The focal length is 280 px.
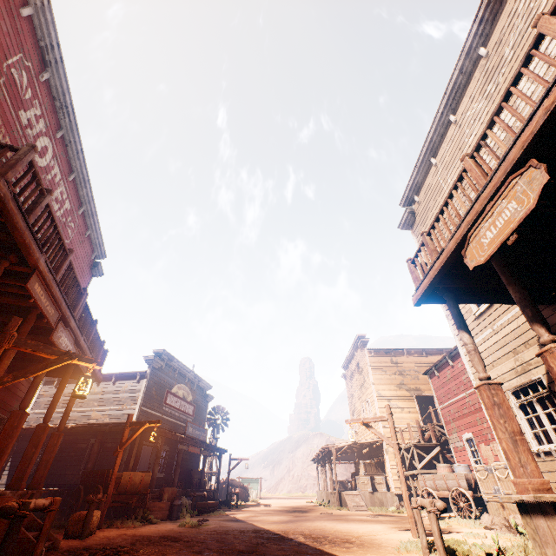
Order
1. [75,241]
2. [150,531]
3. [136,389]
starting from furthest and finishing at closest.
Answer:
[136,389]
[75,241]
[150,531]

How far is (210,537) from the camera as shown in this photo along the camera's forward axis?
7691 mm

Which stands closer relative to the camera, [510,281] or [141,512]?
[510,281]

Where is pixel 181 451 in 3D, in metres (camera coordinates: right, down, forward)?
(-6.20, 11.09, 17.78)

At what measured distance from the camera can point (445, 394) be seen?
53.0 feet

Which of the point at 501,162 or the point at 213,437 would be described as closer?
the point at 501,162

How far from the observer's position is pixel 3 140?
832 cm

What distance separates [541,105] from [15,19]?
12652 millimetres

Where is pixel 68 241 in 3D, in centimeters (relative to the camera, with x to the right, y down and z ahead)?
(-1011, -174, 1339)

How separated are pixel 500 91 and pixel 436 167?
3.53 m

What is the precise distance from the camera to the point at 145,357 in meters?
18.6

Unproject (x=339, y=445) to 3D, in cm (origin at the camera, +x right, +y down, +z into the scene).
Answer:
(455, 1242, 2064)

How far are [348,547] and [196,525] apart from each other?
20.3ft

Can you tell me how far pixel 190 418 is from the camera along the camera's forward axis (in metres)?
22.8

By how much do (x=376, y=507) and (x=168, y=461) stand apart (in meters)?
14.1

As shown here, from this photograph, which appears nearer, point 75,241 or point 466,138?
point 466,138

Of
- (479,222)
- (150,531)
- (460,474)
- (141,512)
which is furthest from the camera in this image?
(460,474)

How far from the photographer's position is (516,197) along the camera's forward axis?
3.80m

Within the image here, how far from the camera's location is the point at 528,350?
24.0 feet

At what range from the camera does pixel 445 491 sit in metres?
12.3

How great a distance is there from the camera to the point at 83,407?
17.7m

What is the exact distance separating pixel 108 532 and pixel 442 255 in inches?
466

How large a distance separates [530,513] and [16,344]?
27.7 feet
